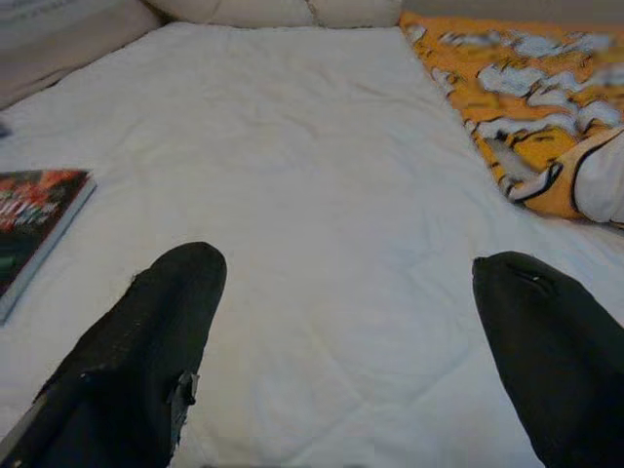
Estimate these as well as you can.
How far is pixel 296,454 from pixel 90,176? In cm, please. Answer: Best guess: 39.4 centimeters.
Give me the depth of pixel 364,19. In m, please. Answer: Looks like 1.108 meters.
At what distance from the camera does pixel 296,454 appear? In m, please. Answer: It's 0.282 meters away.
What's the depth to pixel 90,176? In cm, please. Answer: Roughly 47.5 centimeters.
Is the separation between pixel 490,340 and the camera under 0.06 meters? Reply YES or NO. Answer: NO.
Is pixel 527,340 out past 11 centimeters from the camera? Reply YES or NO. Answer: NO.
